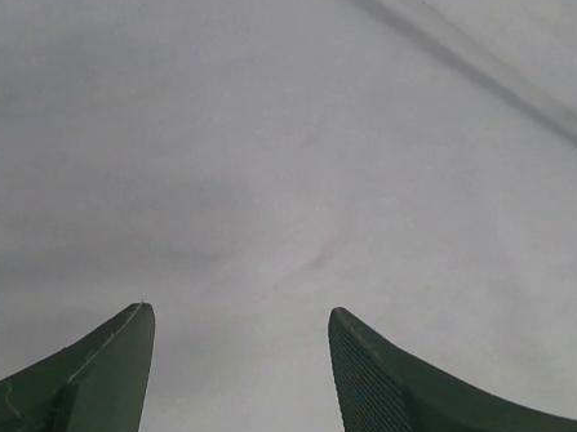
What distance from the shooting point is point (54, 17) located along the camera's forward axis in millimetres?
162

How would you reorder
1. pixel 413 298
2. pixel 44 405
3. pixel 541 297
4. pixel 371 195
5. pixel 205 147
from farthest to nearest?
pixel 541 297 → pixel 413 298 → pixel 371 195 → pixel 205 147 → pixel 44 405

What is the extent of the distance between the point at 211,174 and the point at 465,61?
4.30 inches

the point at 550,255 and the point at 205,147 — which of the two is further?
the point at 550,255

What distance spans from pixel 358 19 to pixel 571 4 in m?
0.093

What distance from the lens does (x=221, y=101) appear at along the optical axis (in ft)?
0.608

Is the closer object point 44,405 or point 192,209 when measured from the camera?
point 44,405

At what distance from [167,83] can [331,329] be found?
0.334ft

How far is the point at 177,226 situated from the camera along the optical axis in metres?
0.192

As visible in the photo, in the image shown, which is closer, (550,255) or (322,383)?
(322,383)

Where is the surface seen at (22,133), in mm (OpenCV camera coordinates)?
(-90, -28, 166)

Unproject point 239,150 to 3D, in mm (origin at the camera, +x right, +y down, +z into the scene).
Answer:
(-19, -25, 192)

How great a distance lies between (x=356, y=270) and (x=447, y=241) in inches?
1.74

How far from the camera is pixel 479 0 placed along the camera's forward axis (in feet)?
0.674

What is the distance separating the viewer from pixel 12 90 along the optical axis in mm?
162

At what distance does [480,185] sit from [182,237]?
0.132m

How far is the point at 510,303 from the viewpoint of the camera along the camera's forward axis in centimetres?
25.5

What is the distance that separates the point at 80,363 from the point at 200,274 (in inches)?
4.28

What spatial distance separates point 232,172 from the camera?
0.194m

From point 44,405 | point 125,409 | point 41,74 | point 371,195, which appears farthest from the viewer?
point 371,195

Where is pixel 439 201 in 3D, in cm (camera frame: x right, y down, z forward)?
(6.5, -0.6, 22.6)

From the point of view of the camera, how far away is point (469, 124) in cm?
22.0

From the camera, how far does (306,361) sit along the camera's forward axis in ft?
0.744
